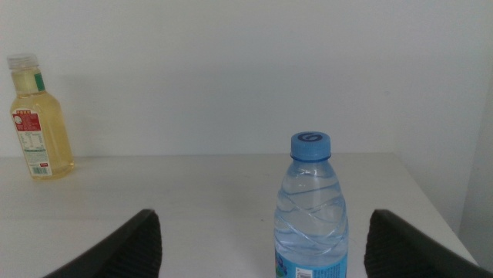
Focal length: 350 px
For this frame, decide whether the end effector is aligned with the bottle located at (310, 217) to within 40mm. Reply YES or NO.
NO
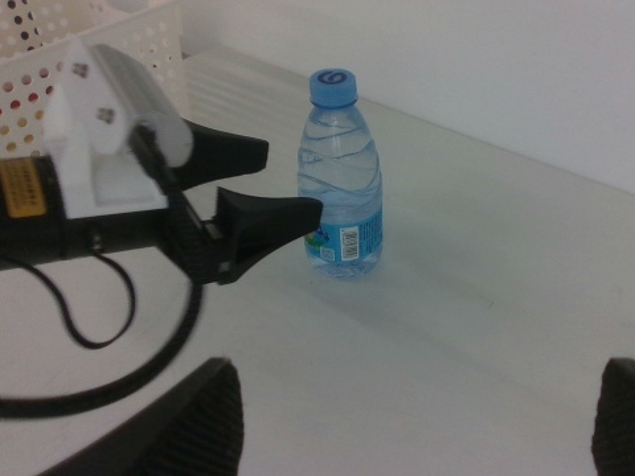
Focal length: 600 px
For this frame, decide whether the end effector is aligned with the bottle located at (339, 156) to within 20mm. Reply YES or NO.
NO
